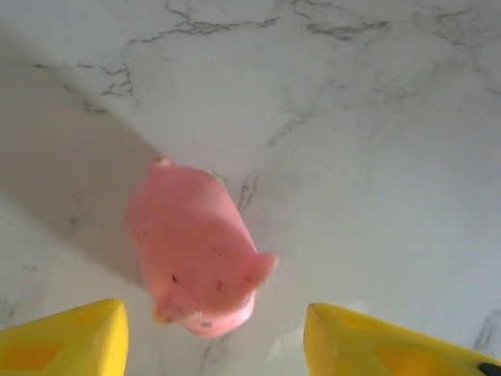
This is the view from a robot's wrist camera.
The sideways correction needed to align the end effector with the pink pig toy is 0.4 centimeters to the left.
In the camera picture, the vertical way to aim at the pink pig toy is up.
